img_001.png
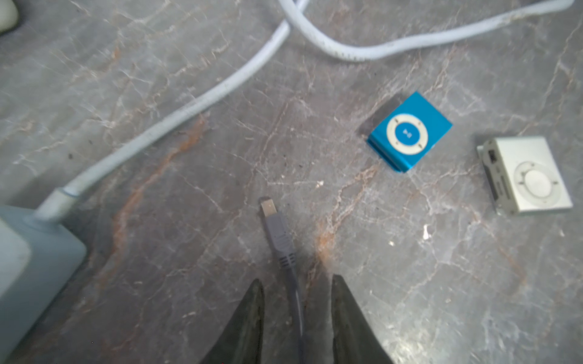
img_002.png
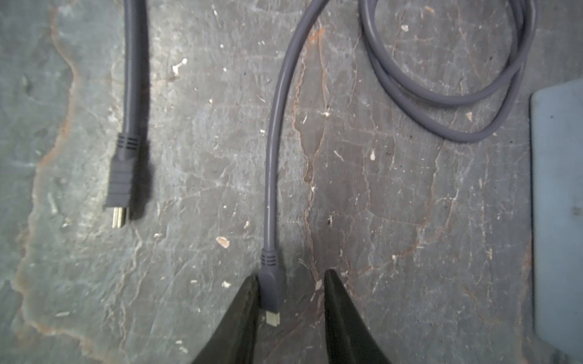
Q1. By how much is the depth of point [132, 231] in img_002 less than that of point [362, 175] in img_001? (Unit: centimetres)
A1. 3.3 cm.

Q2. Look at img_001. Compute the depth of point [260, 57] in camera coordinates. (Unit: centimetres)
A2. Roughly 12.6 cm.

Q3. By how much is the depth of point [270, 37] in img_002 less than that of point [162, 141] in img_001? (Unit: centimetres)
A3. 2.9 cm.

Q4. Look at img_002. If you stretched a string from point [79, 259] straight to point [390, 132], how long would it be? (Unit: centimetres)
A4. Roughly 15.7 cm.

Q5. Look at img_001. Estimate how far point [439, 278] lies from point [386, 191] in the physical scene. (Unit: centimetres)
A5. Roughly 4.8 cm.

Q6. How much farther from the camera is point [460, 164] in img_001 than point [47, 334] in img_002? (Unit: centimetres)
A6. 4.1 cm.

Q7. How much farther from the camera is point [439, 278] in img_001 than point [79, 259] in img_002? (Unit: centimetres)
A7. 2.3 cm.

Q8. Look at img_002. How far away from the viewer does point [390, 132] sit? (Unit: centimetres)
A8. Roughly 11.6 cm.

